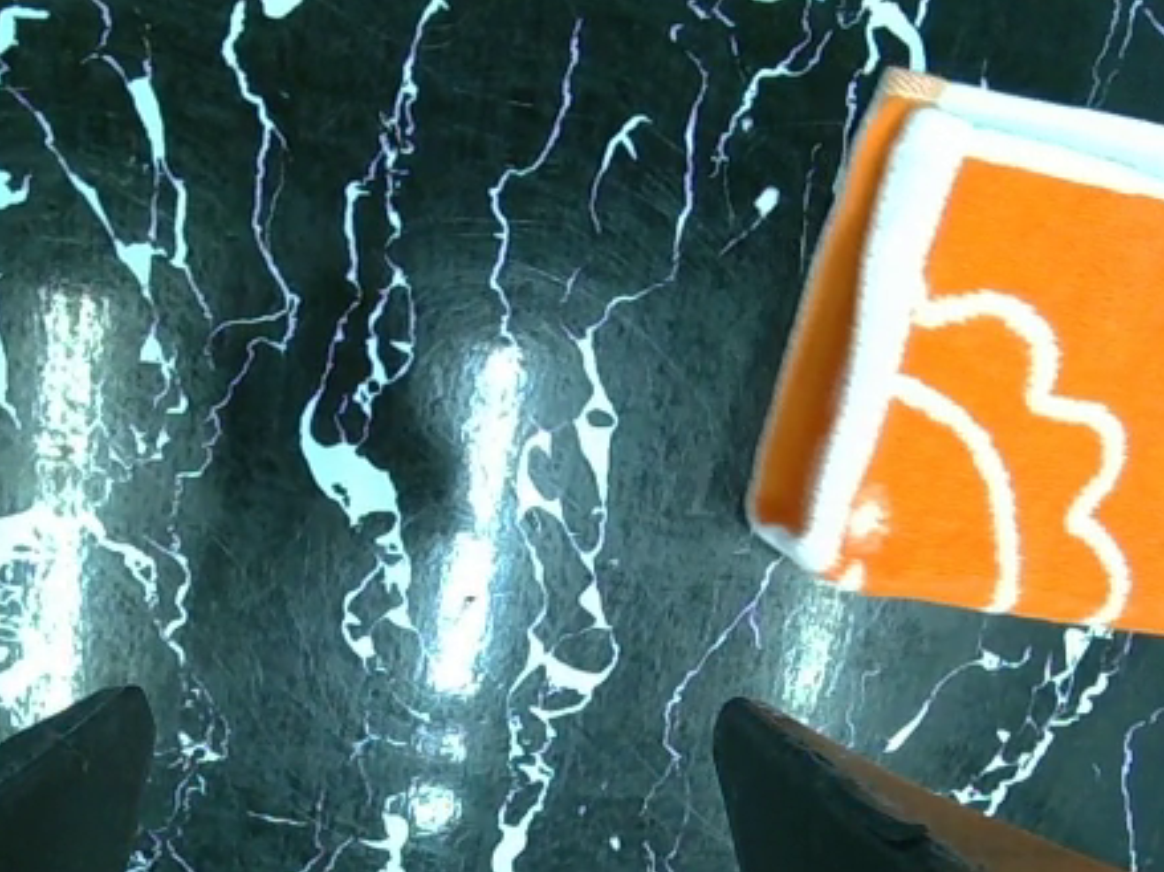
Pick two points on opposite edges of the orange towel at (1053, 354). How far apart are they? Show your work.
Real size ≈ 12.7 cm
Endpoints: (1014, 609), (1091, 112)
Size in the image = √((1091 − 1014)² + (609 − 112)²) = 503 px
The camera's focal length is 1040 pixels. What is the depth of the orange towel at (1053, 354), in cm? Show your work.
Distance = focal length × real size / size in the image = 1040 × 12.7 / 503 = 26.3 cm
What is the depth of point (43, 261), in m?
0.232
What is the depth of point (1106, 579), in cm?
28.3
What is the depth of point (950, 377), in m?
0.260
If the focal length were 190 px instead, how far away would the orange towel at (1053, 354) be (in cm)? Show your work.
Distance = focal length × real size / size in the image = 190 × 12.7 / 503 = 4.8 cm
